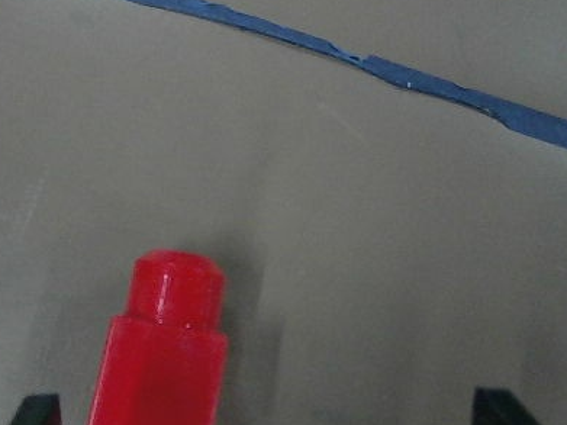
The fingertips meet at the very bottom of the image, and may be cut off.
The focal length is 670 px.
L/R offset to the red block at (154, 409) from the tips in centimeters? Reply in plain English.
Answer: Just about 2.6 centimetres to the left.
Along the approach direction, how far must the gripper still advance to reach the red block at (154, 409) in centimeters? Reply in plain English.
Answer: Looks like 0.7 centimetres.
